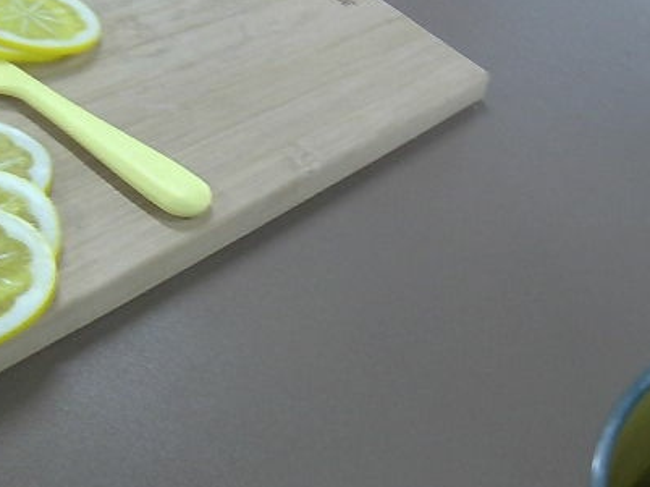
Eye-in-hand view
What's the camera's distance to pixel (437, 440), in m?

about 0.268 metres

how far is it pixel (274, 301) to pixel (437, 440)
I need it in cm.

about 8.4 centimetres

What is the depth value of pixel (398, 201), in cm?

about 35.5 centimetres

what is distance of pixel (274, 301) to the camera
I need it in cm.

about 30.0 centimetres

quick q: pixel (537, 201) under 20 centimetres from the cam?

no

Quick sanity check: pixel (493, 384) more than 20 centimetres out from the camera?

yes

